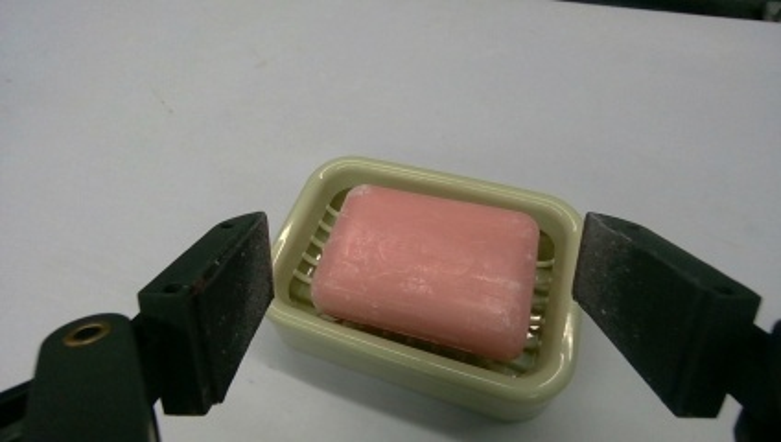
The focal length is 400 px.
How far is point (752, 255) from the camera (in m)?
0.176
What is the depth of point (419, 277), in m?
0.139
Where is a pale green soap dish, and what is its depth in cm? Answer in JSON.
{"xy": [505, 391], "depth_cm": 12.9}
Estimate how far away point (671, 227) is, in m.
0.187
